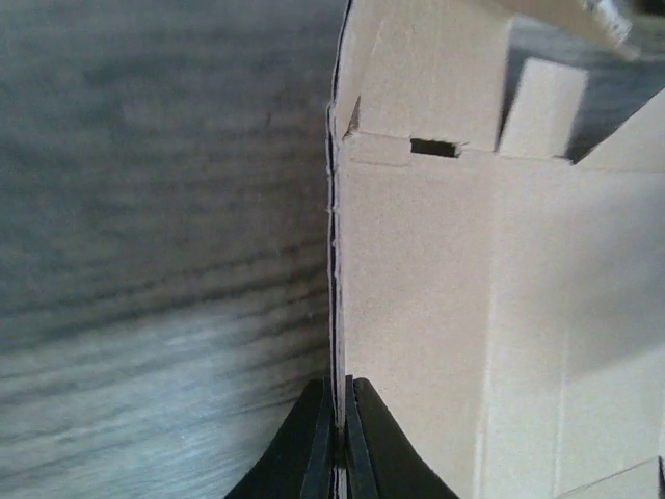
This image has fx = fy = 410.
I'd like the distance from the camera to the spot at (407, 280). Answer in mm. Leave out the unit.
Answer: 152
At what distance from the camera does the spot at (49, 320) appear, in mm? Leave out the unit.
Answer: 124
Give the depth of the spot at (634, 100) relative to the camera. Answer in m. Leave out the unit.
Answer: 0.21
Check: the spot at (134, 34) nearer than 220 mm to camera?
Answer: Yep
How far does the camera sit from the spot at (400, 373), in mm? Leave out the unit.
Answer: 155
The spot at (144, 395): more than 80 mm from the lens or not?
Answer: Yep
